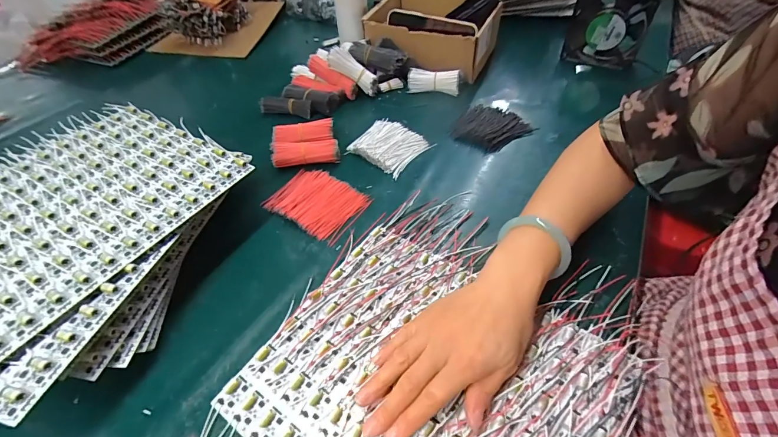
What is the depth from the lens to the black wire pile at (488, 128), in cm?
55.4
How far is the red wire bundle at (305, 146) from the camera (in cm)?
53.2
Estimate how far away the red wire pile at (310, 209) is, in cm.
47.0
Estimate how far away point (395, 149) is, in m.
0.534
